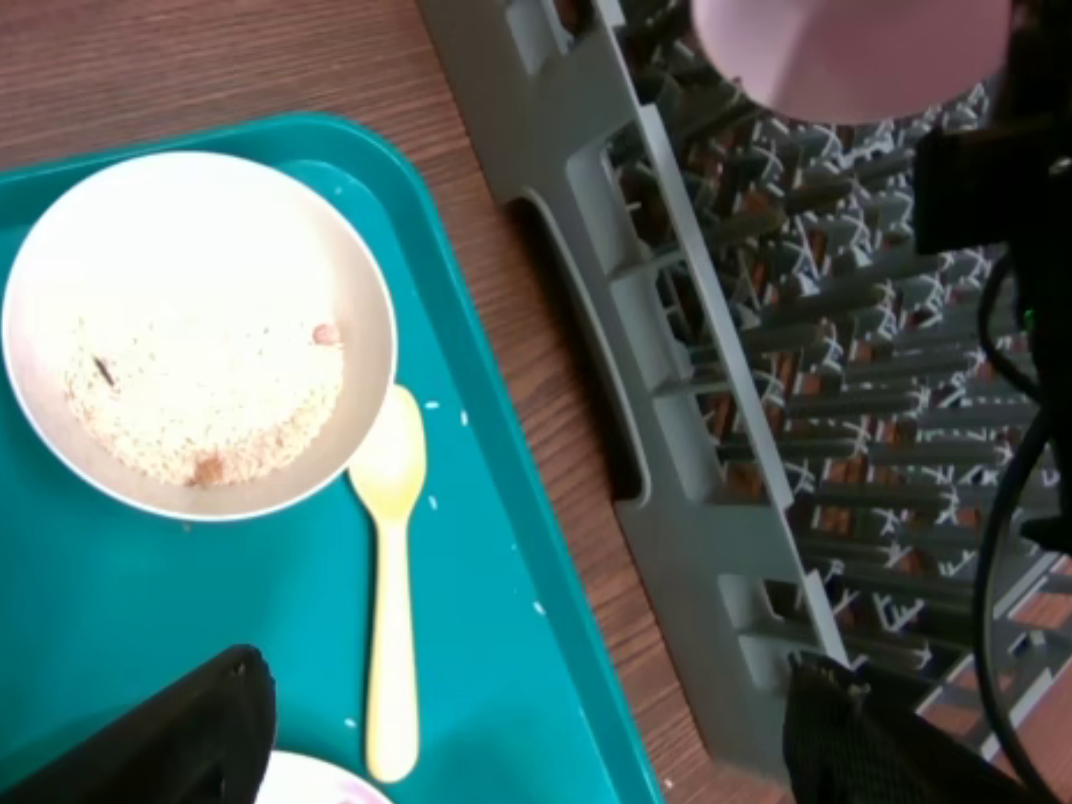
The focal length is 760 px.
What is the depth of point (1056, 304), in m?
0.208
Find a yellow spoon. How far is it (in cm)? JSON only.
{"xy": [387, 464], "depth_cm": 30.7}
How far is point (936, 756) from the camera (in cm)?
6.7
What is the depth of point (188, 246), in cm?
26.9
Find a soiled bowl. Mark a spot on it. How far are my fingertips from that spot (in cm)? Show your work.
Where the fingertips would meet: pixel (524, 684), depth ≈ 9.5 cm
Soiled bowl: pixel (184, 216), depth ≈ 26.0 cm
Forward = object depth - fingertip depth = 26.0 - 9.5 = 16.5 cm
Right of the fingertips ≈ -12.0 cm
Down from the fingertips ≈ -10.4 cm
Total distance = √(forward² + right² + down²) = √(16.5² + (-12.0)² + (-10.4)²) = 22.9 cm
